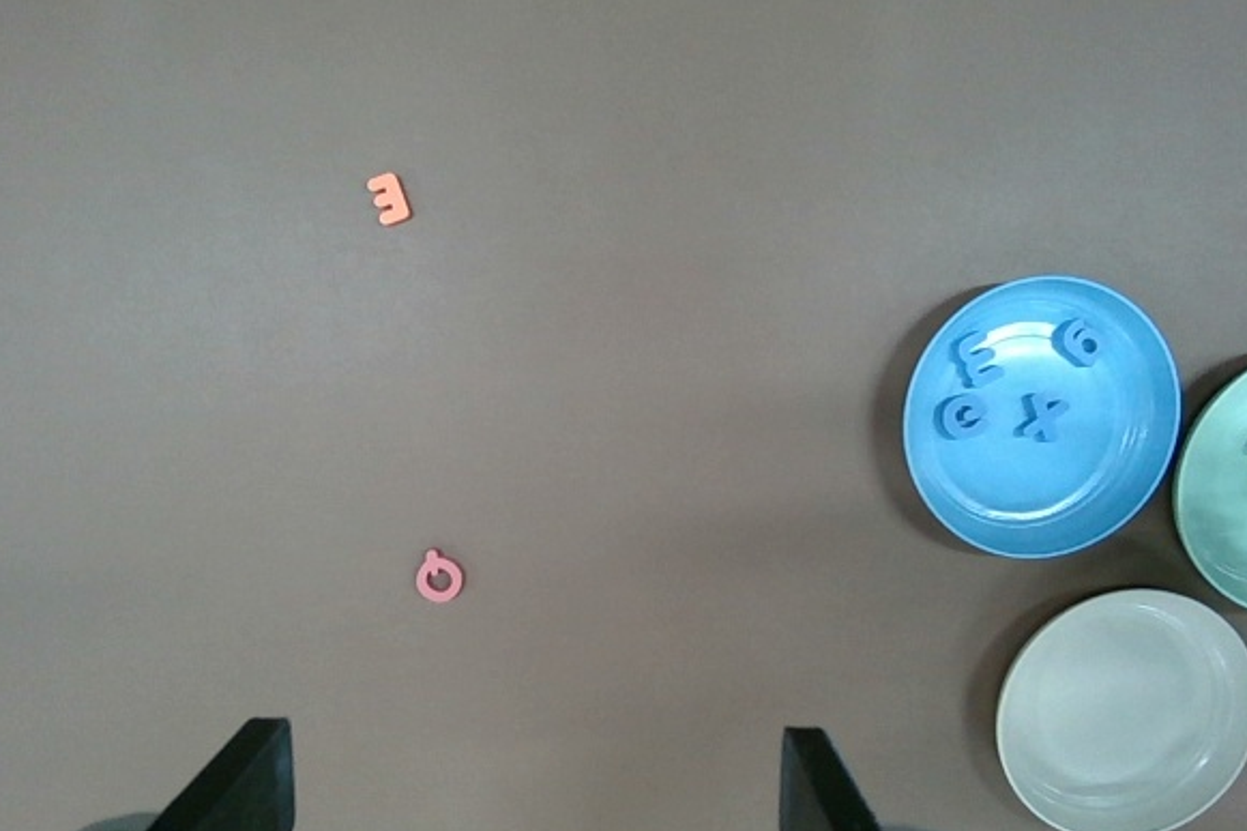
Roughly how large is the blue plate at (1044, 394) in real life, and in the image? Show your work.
Actual size ~ 19.8 cm
Opposite edges: (1042, 278), (1042, 557)
Apparent size = 557 - 278 = 279 px
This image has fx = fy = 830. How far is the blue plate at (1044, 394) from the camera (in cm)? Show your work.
Depth = focal length * actual size / apparent size = 830 * 19.8 / 279 = 58.9 cm
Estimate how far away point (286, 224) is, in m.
0.569
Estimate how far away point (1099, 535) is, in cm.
59.1
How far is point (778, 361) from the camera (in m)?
0.592
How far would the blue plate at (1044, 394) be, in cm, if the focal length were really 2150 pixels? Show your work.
Depth = focal length * actual size / apparent size = 2150 * 19.8 / 279 = 152.6 cm
